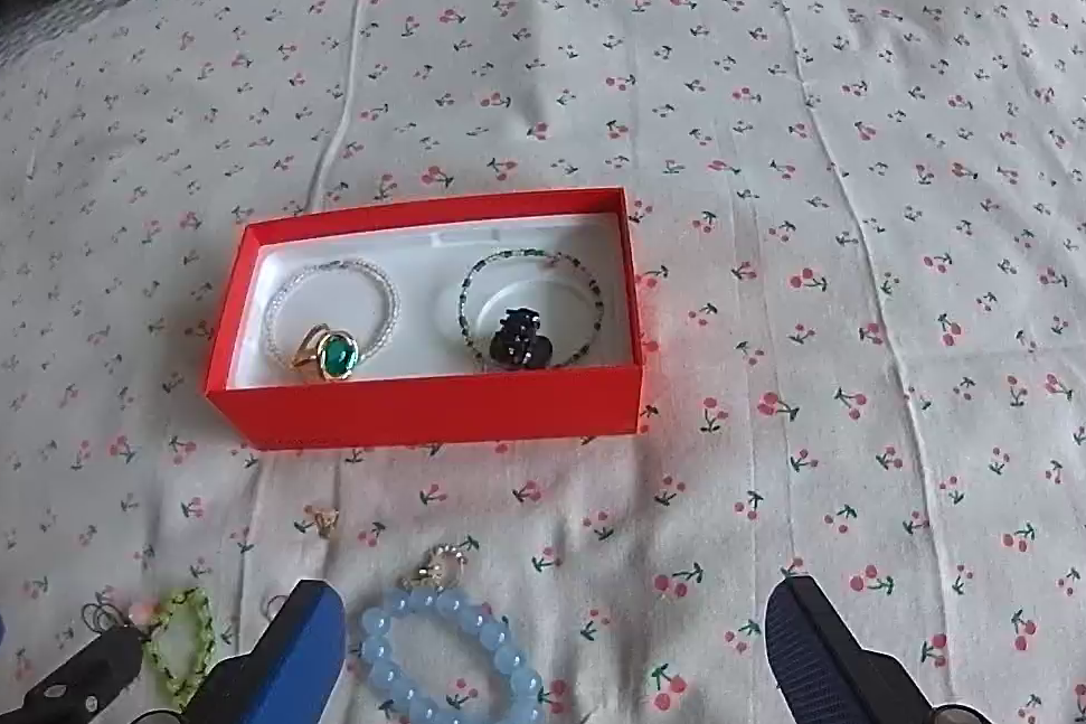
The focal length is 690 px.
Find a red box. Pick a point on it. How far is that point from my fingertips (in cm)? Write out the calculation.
Where the fingertips would meet: at (563, 598), depth ≈ 12.9 cm
Red box: at (432, 410), depth ≈ 27.1 cm
Ahead = object depth - fingertip depth = 27.1 - 12.9 = 14.2 cm
Right of the fingertips ≈ -5.1 cm
Down from the fingertips ≈ -3.6 cm
Total distance = √(ahead² + right² + down²) = √(14.2² + (-5.1)² + (-3.6)²) = 15.5 cm
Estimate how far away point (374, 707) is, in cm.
24.7
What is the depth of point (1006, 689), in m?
0.221
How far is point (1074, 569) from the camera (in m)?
0.240
